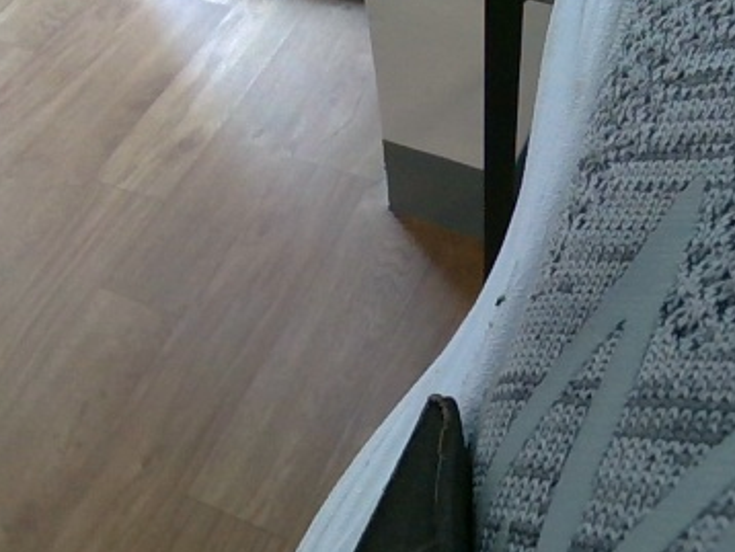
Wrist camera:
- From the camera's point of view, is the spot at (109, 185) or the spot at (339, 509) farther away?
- The spot at (109, 185)
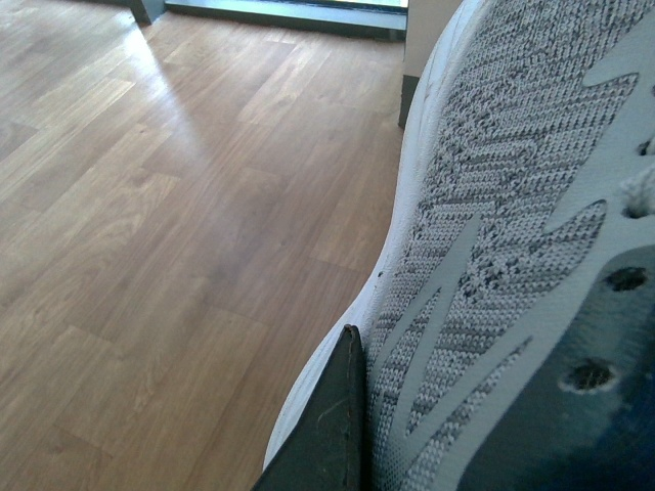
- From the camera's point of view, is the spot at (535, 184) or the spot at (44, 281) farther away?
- The spot at (44, 281)
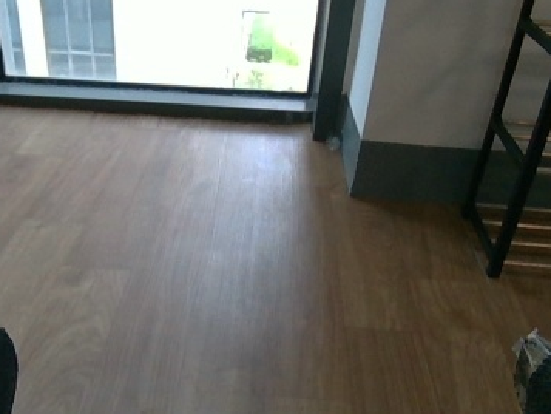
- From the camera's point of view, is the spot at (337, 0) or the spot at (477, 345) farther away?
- The spot at (337, 0)
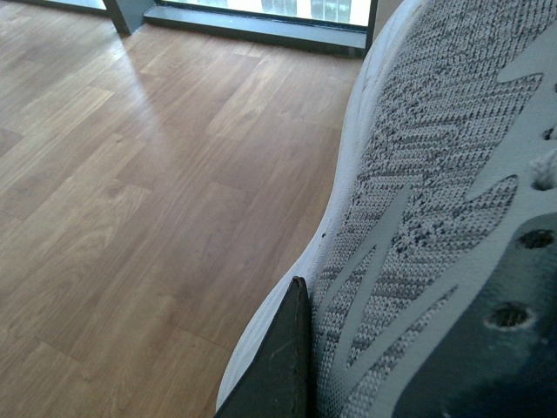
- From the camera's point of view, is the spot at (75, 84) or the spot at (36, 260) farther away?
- The spot at (75, 84)
